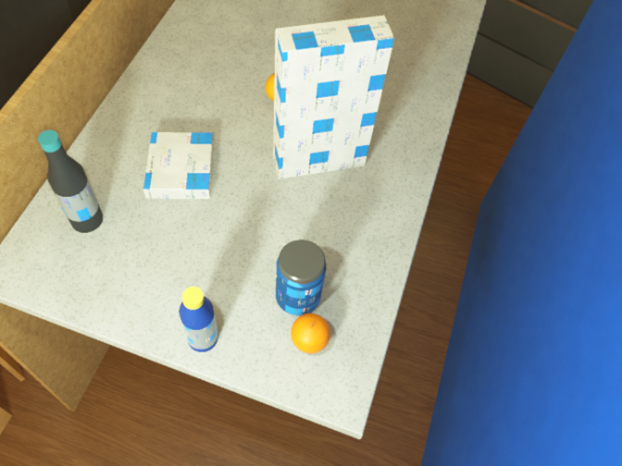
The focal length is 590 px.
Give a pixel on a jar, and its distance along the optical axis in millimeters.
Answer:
[300,276], 887 millimeters

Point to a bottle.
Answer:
[198, 320]

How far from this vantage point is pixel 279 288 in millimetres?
938

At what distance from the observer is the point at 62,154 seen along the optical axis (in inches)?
35.30

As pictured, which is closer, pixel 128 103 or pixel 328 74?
pixel 328 74

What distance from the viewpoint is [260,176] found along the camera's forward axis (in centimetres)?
114.5

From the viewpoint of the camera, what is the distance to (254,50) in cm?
132.9

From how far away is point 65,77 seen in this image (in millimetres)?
1177

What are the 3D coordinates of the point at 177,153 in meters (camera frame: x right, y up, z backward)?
(-0.259, 0.155, -1.123)

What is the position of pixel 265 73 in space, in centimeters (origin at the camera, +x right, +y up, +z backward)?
(-10.2, 35.2, -129.2)

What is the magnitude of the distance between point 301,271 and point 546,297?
48.3 cm

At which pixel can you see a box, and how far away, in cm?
(328, 93), 97.4 cm

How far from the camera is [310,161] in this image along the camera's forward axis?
3.673ft

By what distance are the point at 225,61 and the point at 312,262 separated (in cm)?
62.0

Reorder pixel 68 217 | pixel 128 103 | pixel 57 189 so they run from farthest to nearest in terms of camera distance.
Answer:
1. pixel 128 103
2. pixel 68 217
3. pixel 57 189

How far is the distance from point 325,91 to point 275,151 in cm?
19.5

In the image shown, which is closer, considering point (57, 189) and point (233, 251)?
point (57, 189)

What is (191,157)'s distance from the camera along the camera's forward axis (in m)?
1.120

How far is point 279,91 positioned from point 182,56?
1.458 feet

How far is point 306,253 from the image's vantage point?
909 mm
